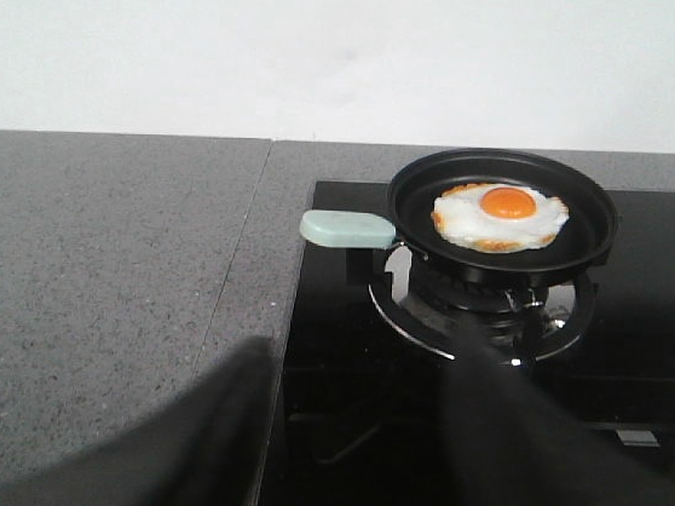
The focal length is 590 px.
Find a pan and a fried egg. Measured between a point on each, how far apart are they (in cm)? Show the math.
Pan: pixel (581, 246), depth: about 42.0 cm
Fried egg: pixel (486, 217), depth: about 43.9 cm
Offset across the image: about 6.6 cm
Depth offset = 43.9 - 42.0 = 1.9 cm
Straight-line distance = sqrt(offset across the image^2 + depth offset^2) = sqrt(6.6^2 + 1.9^2) = 6.9 cm
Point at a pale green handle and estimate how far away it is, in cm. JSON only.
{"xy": [341, 229], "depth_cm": 35.1}
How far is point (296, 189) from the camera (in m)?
0.61
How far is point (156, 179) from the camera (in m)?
0.62
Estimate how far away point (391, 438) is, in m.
0.37
